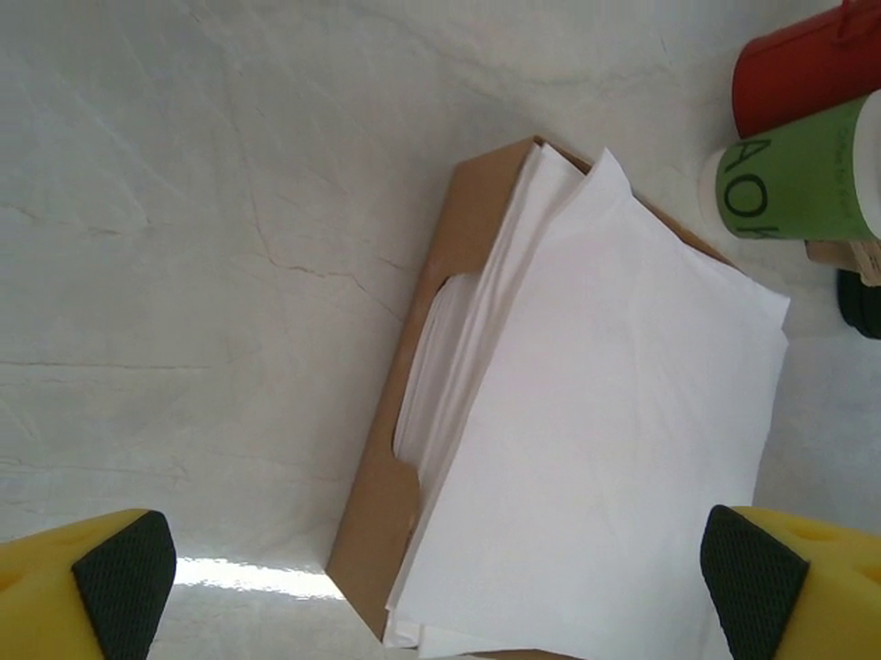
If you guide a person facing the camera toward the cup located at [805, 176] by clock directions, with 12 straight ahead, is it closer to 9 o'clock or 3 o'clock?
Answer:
9 o'clock.
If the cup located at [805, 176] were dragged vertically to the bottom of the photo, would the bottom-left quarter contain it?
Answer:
No.
